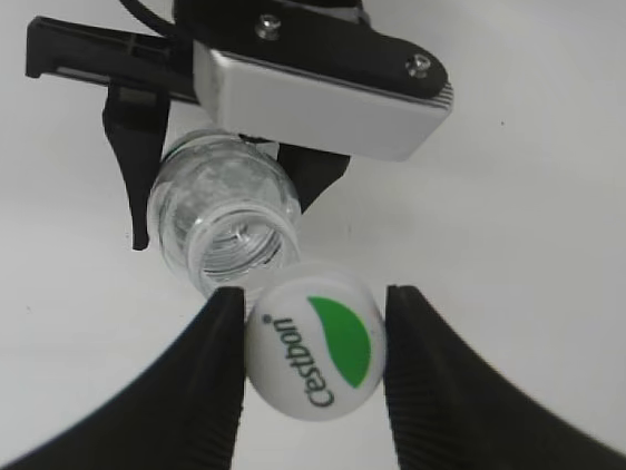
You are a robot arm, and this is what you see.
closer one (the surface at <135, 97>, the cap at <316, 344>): the cap at <316, 344>
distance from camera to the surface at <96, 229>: 301 mm
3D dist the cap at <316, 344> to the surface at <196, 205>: 93 mm
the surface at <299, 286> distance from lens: 105 mm
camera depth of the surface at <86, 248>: 301 mm
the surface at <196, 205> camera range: 183 mm
